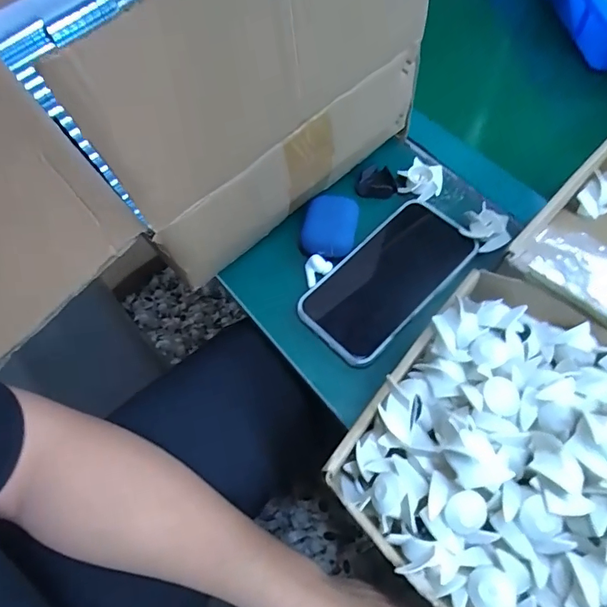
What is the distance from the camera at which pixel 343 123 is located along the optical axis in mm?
378

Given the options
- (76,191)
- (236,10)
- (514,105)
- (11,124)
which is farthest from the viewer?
(514,105)

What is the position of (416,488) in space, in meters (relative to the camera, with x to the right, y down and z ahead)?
(0.068, 0.111, 0.280)

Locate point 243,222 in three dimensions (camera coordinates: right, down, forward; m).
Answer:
(-0.050, -0.069, 0.380)

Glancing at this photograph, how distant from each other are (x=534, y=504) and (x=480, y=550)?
4.5 cm

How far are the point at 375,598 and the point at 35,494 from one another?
26.5 centimetres

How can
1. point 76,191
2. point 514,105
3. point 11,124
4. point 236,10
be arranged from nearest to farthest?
point 236,10
point 76,191
point 11,124
point 514,105

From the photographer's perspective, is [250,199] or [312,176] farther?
[312,176]

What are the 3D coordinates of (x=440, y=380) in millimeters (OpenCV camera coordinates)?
(92, 52, 313)

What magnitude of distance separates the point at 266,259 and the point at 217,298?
68.4 centimetres

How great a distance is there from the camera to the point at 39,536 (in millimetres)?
342

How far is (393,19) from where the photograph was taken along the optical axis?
33.6cm

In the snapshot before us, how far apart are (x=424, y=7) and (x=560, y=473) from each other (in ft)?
1.12

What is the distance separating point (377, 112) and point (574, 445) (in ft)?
0.99

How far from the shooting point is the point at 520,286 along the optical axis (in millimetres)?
341

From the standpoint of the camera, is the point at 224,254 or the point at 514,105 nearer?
the point at 224,254

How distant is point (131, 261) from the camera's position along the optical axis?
1.01 metres

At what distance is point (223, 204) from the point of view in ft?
1.13

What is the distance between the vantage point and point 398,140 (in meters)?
0.49

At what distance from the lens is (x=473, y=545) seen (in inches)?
10.90

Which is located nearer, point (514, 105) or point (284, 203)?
point (284, 203)

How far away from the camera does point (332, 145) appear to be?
0.38 metres

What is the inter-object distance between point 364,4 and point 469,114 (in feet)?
0.93
